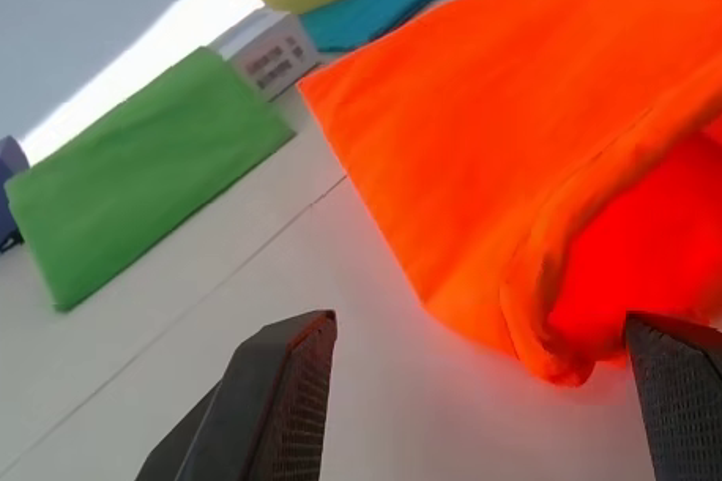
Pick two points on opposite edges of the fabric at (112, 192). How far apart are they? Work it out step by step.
Physical size ≈ 14.3 cm
Endpoints: (31, 250), (253, 95)
Size in pixels = √((253 - 31)² + (250 - 95)²) = 271 px
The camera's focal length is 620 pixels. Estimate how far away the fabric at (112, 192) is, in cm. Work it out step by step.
Distance from the camera = focal length × physical size / size in pixels = 620 × 14.3 / 271 = 32.7 cm
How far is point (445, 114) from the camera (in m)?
0.22
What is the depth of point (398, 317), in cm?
18.7
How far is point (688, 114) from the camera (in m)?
0.10
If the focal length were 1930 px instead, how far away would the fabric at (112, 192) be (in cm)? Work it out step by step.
Distance from the camera = focal length × physical size / size in pixels = 1930 × 14.3 / 271 = 101.8 cm
